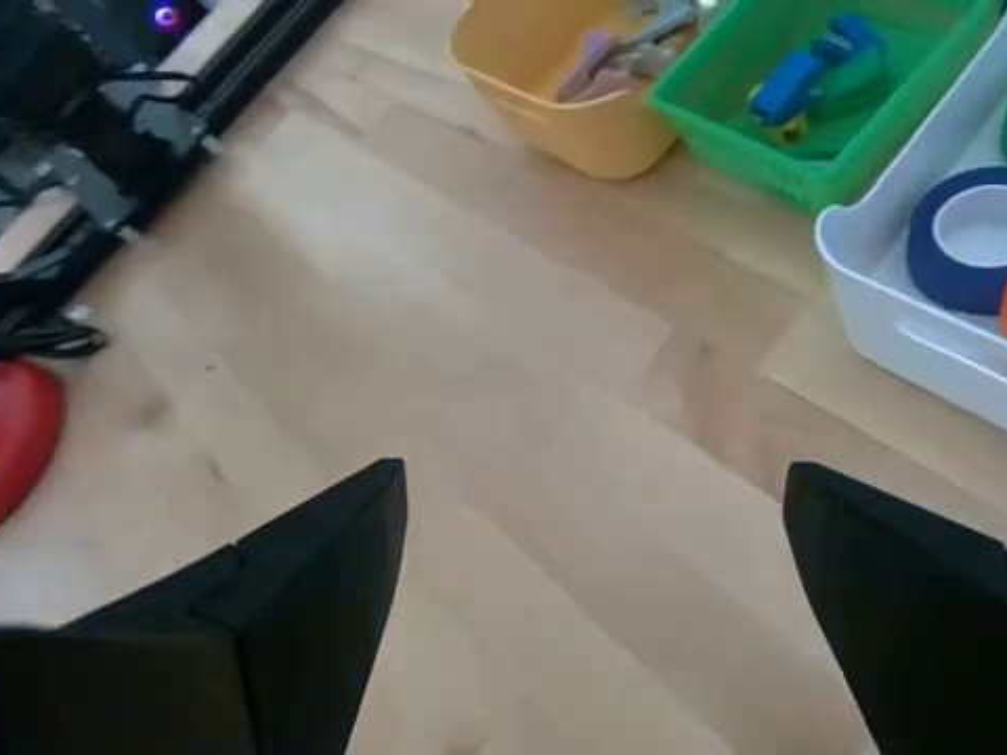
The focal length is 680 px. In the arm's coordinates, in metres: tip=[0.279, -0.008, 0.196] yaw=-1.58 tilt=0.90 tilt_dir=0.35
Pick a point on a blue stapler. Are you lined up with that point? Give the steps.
Blue stapler: pixel (808, 61)
Where the gripper would land if lowered vertically: (771, 627)
Gap right in the image ≈ 0.062 m
Gap up in the image ≈ 0.266 m
Image right, in the arm's axes = (cos(yaw), sin(yaw)) = (cos(-1.58), sin(-1.58)) = (-0.009, -1.000)
Image up, in the arm's axes = (-sin(yaw), cos(yaw)) = (1.000, -0.009)
Move = gap right × image right + gap up × image up = 0.062 × (-0.009, -1.000) + 0.266 × (1.000, -0.009) = (0.265, -0.064) m
Goal = tip + move = (0.279, -0.008) + (0.265, -0.064) = (0.544, -0.072) m
Length of the move = √(0.265² + (-0.064)²) = 0.273 m
Lined up (within 0.02 m)? 0.273 ≥ 0.02, so no
